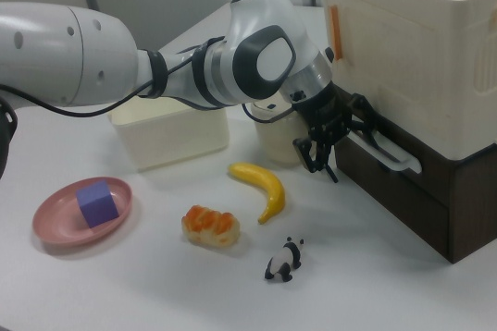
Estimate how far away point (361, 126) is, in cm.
93.0
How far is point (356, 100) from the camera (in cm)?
92.7
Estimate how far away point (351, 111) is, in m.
0.922
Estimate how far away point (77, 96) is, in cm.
59.0
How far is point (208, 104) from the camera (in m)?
0.832
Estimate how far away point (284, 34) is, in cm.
79.2
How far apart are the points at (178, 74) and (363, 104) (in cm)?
30.7
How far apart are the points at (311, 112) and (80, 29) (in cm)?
39.0
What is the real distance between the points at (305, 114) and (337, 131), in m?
0.072
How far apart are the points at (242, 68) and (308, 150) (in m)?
0.219
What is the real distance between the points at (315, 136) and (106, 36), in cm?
40.4
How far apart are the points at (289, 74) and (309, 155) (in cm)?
14.7
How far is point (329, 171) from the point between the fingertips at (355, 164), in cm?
5.8
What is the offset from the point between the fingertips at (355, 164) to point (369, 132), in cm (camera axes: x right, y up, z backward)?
2.1, 5.4, 1.9
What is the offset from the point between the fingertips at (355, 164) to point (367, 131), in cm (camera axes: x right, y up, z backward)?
1.8, 5.6, 2.1
